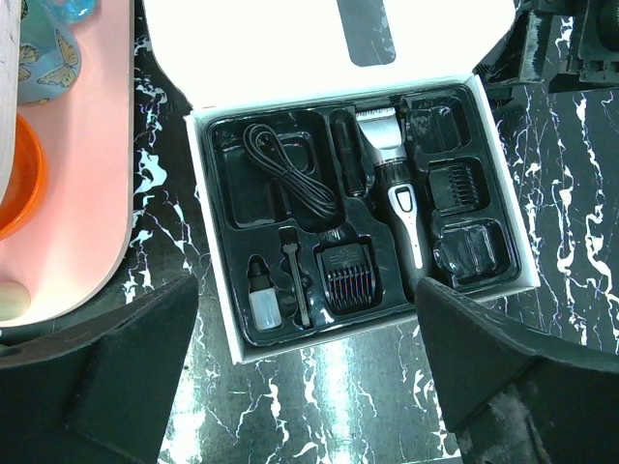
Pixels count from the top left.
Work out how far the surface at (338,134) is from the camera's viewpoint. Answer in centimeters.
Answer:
It's roughly 33.7cm from the lens.
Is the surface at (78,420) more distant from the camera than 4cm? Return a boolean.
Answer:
true
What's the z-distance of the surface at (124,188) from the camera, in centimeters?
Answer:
Maybe 32.4cm.
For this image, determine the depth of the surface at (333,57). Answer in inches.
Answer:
Roughly 13.0in from the viewpoint.
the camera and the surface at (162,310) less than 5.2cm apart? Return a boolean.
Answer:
false
